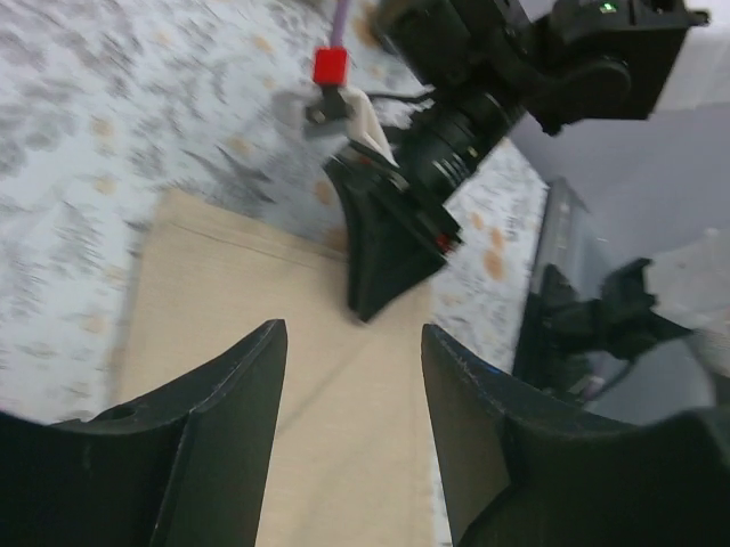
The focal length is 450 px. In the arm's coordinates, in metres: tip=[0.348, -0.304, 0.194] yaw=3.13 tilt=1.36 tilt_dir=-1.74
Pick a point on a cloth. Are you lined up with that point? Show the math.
Cloth: at (348, 483)
Spot straight below the gripper: (194, 399)
Error right in the picture ≈ 0.120 m
Error up in the picture ≈ -0.047 m
Picture right, in the arm's axes = (cos(yaw), sin(yaw)) = (cos(3.13), sin(3.13)) = (-1.000, 0.012)
Picture up, in the arm's axes = (-sin(yaw), cos(yaw)) = (-0.012, -1.000)
Move = error right × picture right + error up × picture up = 0.120 × (-1.000, 0.012) + (-0.047) × (-0.012, -1.000) = (-0.119, 0.048) m
Goal = tip + move = (0.348, -0.304) + (-0.119, 0.048) = (0.229, -0.256) m
Distance to move = √((-0.119)² + 0.048²) = 0.128 m
Lined up (within 0.02 m)? 0.128 ≥ 0.02, so no
